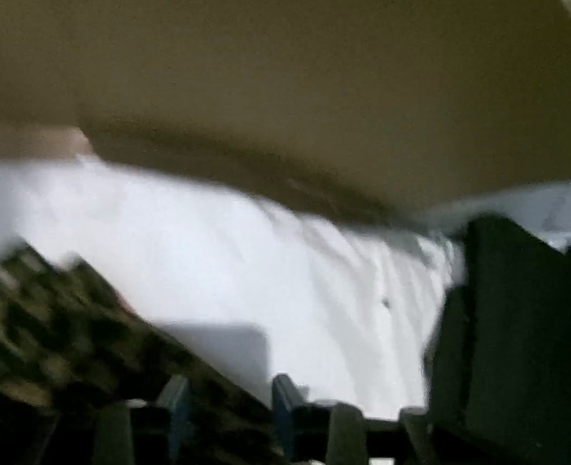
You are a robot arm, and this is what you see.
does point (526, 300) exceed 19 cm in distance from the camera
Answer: yes
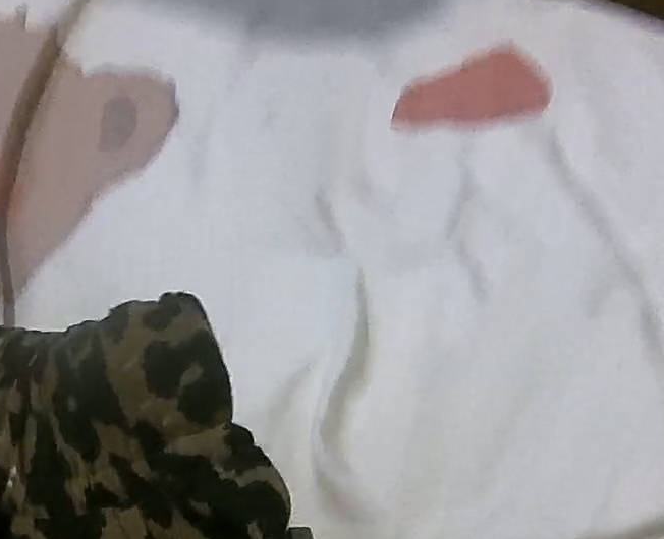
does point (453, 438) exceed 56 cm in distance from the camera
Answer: no
